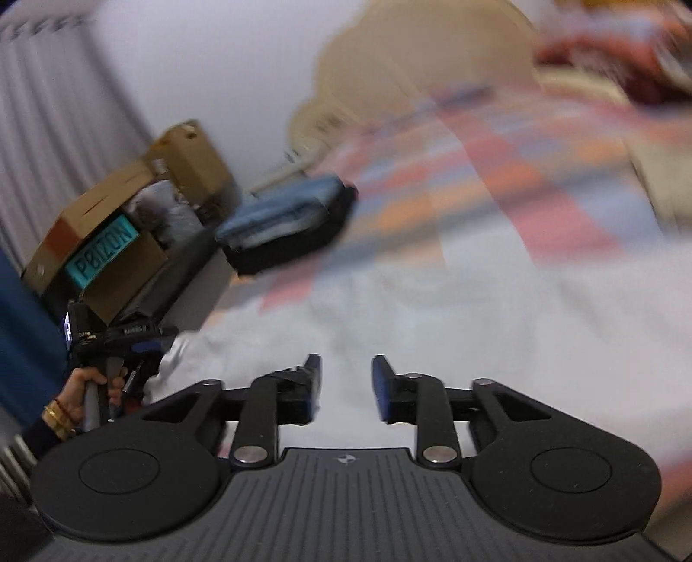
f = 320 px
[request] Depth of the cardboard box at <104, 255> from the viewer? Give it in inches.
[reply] roughly 41.2 in
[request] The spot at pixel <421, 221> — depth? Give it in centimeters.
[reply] roughly 52.7 cm
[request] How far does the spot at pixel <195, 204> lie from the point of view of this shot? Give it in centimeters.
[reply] roughly 180.2 cm
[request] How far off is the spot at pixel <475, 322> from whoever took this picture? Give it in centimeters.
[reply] roughly 28.6 cm
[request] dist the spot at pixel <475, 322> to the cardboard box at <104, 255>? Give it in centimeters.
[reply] roughly 137.5 cm
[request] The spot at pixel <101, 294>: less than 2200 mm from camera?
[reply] yes
